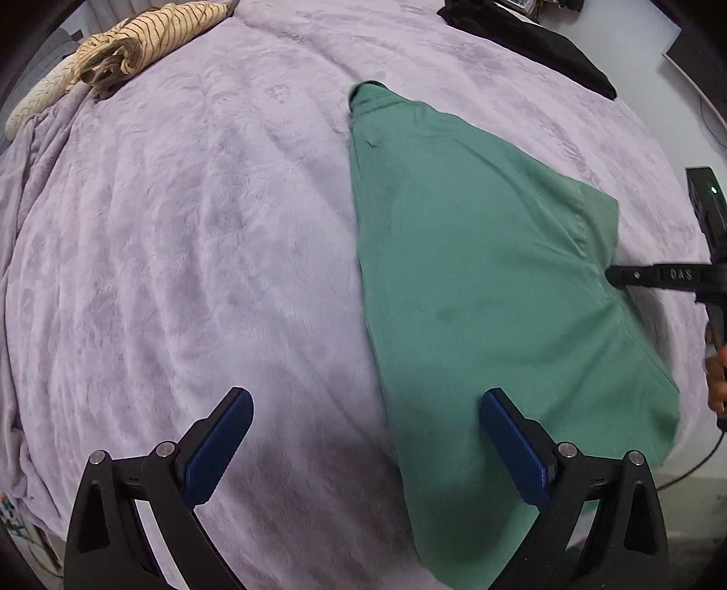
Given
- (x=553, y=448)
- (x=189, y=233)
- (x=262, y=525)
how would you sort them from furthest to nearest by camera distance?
(x=189, y=233) → (x=262, y=525) → (x=553, y=448)

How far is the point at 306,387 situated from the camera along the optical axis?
0.514 feet

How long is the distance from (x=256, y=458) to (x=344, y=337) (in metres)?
0.09

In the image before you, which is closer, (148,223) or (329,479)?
(329,479)

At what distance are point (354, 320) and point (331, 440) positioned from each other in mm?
72

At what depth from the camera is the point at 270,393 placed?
0.15 m

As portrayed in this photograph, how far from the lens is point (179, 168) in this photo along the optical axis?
0.20m

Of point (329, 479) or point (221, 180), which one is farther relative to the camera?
point (221, 180)

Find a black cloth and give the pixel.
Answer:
(531, 38)

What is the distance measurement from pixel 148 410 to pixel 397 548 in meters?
0.19

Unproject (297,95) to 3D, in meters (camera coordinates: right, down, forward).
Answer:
(-0.072, -0.229, 0.230)

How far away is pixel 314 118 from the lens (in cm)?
21.5

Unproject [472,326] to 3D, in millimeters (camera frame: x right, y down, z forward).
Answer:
(57, 9, 142)

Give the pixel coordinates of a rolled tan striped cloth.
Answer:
(131, 43)

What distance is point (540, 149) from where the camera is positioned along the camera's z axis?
0.23 metres

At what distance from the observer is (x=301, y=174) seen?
0.633 feet

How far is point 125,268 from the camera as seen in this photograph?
0.17 meters

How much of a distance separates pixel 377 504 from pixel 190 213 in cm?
25.0

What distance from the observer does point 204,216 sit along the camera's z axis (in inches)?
7.47
